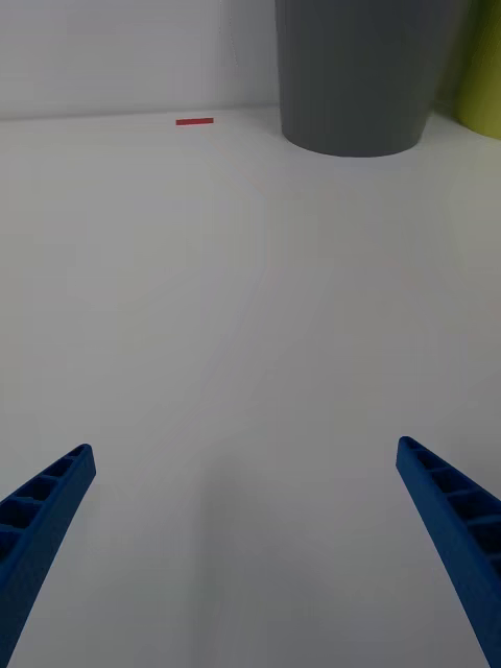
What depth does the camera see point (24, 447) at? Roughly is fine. 19 cm
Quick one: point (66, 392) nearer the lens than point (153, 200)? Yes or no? Yes
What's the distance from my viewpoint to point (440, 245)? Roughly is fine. 30 cm
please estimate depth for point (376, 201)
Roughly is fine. 35 cm
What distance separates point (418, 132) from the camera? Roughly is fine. 42 cm
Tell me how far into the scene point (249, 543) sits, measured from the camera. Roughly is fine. 16 cm
